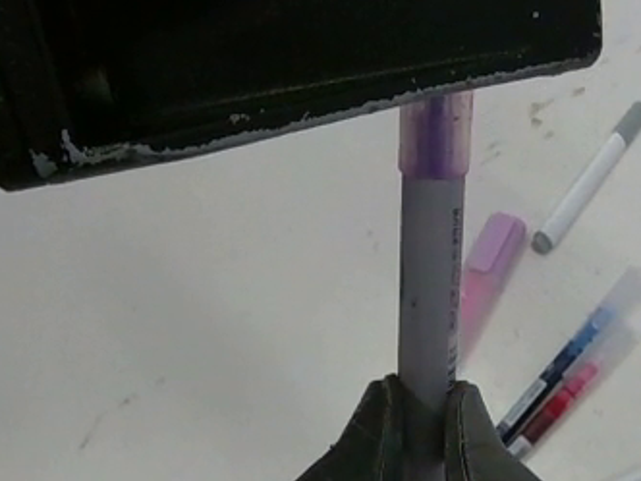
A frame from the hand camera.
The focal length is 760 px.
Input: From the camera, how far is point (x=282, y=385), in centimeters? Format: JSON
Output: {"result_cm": 43.6}
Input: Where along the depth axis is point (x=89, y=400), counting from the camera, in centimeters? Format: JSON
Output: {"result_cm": 47.4}
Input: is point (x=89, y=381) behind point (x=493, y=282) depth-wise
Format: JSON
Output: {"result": true}
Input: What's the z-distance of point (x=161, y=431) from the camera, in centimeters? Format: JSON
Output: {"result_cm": 44.5}
